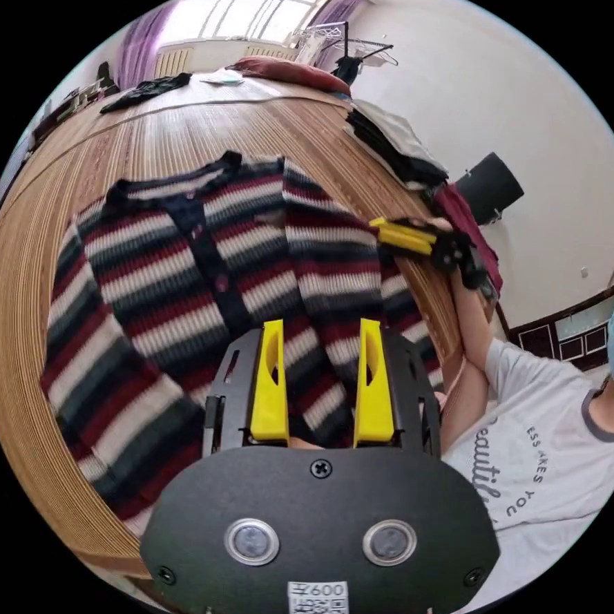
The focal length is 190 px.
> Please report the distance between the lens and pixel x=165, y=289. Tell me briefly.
It's about 27.0 centimeters away.
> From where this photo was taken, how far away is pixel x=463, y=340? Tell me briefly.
Looks like 49.3 centimeters.
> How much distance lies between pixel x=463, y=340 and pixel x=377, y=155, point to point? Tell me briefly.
About 75.8 centimeters.
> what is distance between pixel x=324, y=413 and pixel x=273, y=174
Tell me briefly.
I get 55.3 centimeters.
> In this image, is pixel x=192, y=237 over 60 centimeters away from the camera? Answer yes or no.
No.
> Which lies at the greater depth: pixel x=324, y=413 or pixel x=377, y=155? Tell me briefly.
Pixel x=377, y=155, I'd say.
